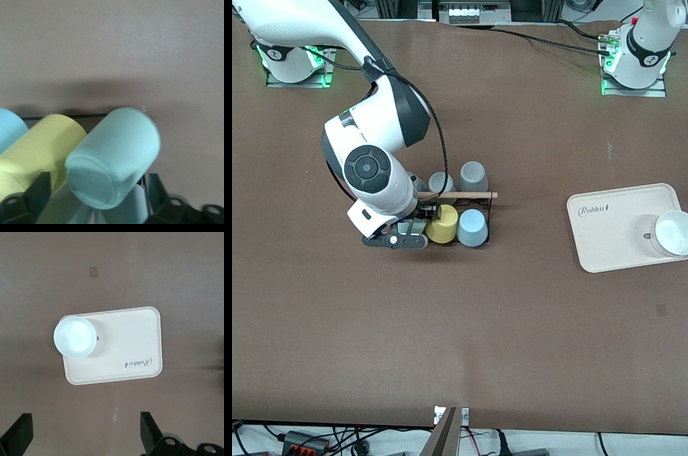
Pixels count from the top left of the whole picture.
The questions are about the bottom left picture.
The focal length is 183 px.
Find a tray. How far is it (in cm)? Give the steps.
Location: (131, 350)
Edge pixels: (108, 311), (116, 380)
Size in the image = √((116 − 108)² + (380 − 311)²) = 69 px
Physical size ≈ 22.0 cm
Depth = focal length × physical size / size in the image = 183 × 22.0 / 69 = 58.3 cm
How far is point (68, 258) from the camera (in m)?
0.518
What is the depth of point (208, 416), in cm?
61.1
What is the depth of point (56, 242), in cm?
51.0
